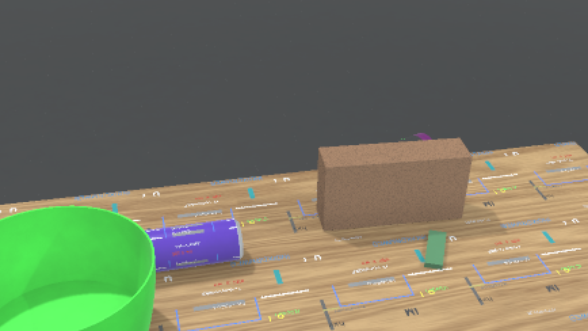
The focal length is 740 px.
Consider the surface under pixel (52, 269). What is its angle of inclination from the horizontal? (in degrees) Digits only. 76
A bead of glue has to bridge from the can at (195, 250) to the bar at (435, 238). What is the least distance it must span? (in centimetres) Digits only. 23.2
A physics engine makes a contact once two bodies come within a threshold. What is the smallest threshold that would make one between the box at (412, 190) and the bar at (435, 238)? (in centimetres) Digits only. 2.8
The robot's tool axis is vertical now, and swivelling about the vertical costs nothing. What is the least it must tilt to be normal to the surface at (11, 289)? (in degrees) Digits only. 75
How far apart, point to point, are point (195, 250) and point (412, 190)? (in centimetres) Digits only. 30.0
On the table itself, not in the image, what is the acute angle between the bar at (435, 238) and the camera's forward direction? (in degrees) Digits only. 13
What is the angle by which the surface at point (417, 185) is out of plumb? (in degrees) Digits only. 0
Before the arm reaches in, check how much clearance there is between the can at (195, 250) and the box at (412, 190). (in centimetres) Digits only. 11.8
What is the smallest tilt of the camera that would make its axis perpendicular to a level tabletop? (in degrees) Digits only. 58
